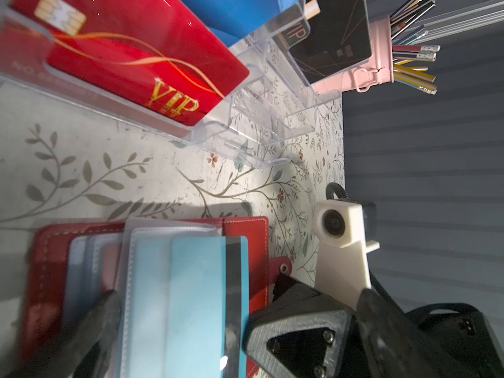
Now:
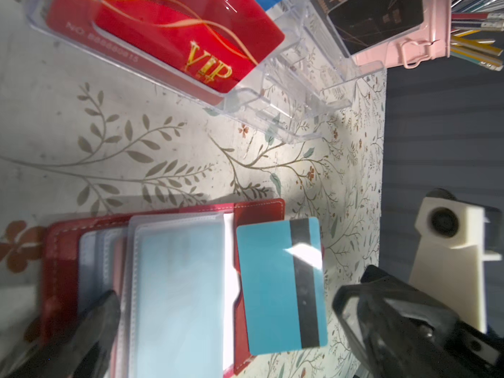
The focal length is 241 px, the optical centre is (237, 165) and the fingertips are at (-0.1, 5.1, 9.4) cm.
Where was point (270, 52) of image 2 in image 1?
[236, 86]
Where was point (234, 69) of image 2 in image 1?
[201, 103]
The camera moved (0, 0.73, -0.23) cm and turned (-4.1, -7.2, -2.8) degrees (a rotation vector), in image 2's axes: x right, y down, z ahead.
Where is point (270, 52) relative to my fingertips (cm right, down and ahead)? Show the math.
Same point in image 1: (236, 86)
Lens distortion: small, but non-square pixels can throw off triangulation
Estimated depth ≈ 12.7 cm
Right of the camera ≈ 1.8 cm
Down from the camera ≈ -5.6 cm
From the fingertips = (right, down, depth) − fingertips = (1.8, -5.6, 12.7) − (-0.1, 5.1, 9.4) = (1.9, -10.7, 3.3) cm
Is that point where the fingertips would close? no
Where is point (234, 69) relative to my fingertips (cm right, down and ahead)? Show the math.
Same point in image 1: (201, 103)
Lens distortion: small, but non-square pixels can throw off triangulation
Estimated depth ≈ 13.0 cm
Right of the camera ≈ -0.1 cm
Down from the camera ≈ -4.8 cm
From the fingertips = (right, down, depth) − fingertips = (-0.1, -4.8, 13.0) − (-0.1, 5.1, 9.4) = (0.0, -9.9, 3.6) cm
Is that point where the fingertips would close? no
